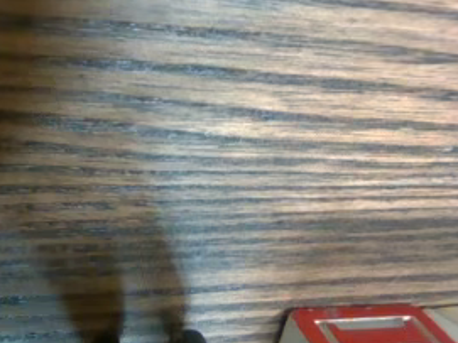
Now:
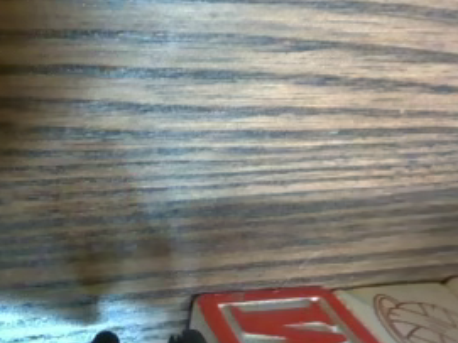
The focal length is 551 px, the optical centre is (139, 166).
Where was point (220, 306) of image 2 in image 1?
[317, 323]
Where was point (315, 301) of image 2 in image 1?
[407, 320]
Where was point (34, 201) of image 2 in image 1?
[141, 207]
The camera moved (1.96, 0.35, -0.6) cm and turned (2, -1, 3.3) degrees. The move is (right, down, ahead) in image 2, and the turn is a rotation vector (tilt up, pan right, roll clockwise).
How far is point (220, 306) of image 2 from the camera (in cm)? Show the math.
In image 1: (317, 323)
Lens distortion: small
Corrected for the turn = (317, 323) rotated by (-2, 1, -3.3) degrees = (339, 334)
Shift in x = 339 − 220 = 119 px
Pixels from centre = 339 − 139 = 200 px
Depth = (focal length × move right − pixels from centre × move ahead) / shift = (551 × 1.96 − 200 × (-0.6)) / 119 = (1079.96 − (-120)) / 119 = 1199.96 / 119 = 10.1 cm
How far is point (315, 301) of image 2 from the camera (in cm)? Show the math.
In image 1: (407, 320)
Lens distortion: small
Corrected for the turn = (407, 320) rotated by (-2, 1, -3.3) degrees = (431, 326)
Shift in x = 431 − 315 = 116 px
Pixels from centre = 431 − 139 = 292 px
Depth = (focal length × move right − pixels from centre × move ahead) / shift = (551 × 1.96 − 292 × (-0.6)) / 116 = (1079.96 − (-175.2)) / 116 = 1255.16 / 116 = 10.8 cm
